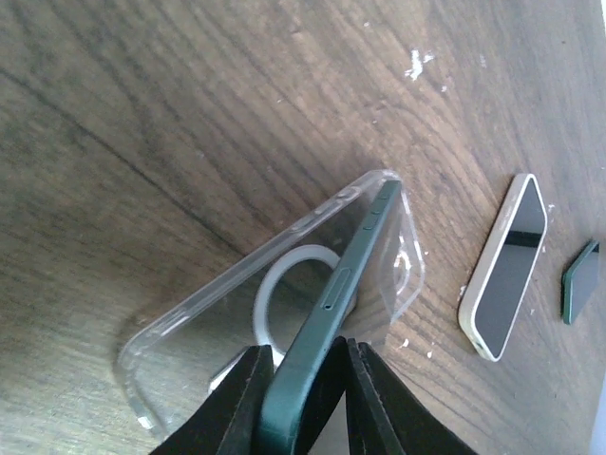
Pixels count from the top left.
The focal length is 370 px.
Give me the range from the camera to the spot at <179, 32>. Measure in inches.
4.8
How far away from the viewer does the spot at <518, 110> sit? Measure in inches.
12.3
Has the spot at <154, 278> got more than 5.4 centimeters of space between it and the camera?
yes
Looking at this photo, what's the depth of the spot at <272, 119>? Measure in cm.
15.0
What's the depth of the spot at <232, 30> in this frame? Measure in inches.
5.3
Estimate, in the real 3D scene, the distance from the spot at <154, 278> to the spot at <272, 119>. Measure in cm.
7.5
